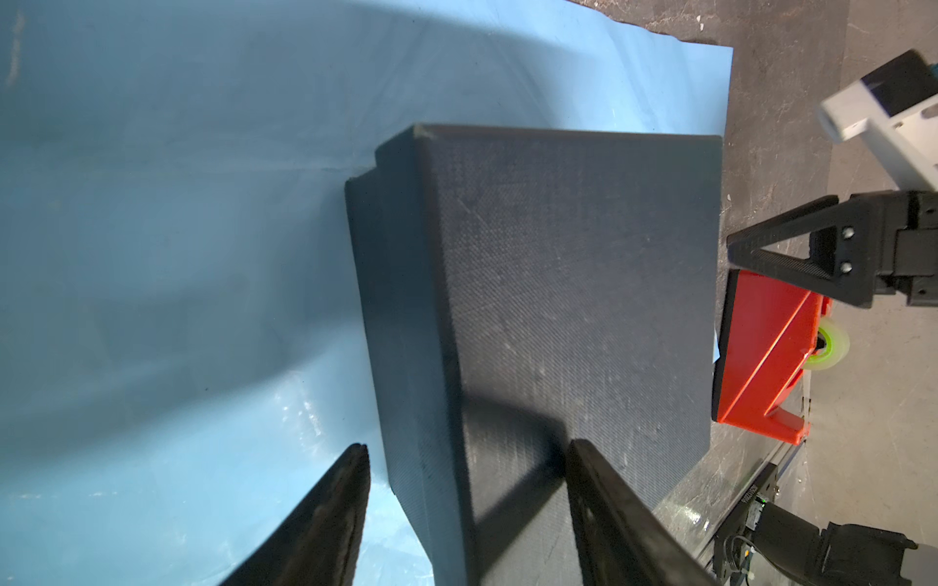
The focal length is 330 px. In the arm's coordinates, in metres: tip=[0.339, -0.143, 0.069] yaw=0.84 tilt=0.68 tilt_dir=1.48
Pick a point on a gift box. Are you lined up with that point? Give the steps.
Gift box: at (558, 284)
Spot straight below the gripper: (468, 466)
Error right in the image ≈ 0.018 m
Error up in the image ≈ 0.049 m
Image right, in the arm's axes = (cos(yaw), sin(yaw)) = (cos(0.84), sin(0.84)) = (0.667, 0.745)
Image up, in the arm's axes = (-sin(yaw), cos(yaw)) = (-0.745, 0.667)
Move = error right × image right + error up × image up = 0.018 × (0.667, 0.745) + 0.049 × (-0.745, 0.667) = (-0.024, 0.046) m
Target = tip + move = (0.339, -0.143) + (-0.024, 0.046) = (0.315, -0.097) m
Length of the move = √((-0.024)² + 0.046²) = 0.052 m
Lined up (within 0.02 m)? 0.052 ≥ 0.02, so no
